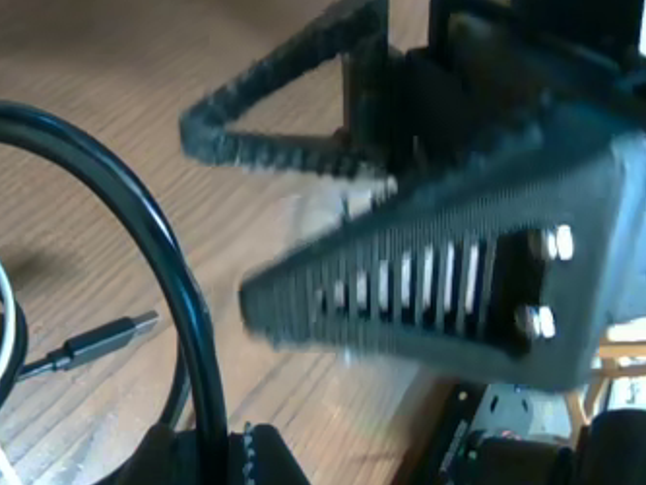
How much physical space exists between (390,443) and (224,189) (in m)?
0.215

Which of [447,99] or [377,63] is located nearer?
[447,99]

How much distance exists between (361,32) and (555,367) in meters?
0.122

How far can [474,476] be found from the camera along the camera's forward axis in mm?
436

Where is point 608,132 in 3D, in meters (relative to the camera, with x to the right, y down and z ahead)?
(0.054, -0.021, 0.131)

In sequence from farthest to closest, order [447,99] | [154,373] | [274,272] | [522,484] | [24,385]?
[522,484] > [154,373] > [24,385] > [447,99] > [274,272]

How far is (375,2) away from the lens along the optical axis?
0.211 m

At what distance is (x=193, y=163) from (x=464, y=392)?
28.6cm

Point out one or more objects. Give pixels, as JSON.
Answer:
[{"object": "black cable", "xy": [163, 276]}]

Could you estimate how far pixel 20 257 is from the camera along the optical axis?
0.831 feet

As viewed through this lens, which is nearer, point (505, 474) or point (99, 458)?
point (99, 458)

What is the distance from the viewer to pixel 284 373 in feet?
1.213

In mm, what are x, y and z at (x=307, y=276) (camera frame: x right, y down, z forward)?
(-4, 7, 131)

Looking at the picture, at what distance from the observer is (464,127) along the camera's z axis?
187 millimetres

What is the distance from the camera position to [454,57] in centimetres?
19.5

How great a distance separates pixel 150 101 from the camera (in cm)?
31.8

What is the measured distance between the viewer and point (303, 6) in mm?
429
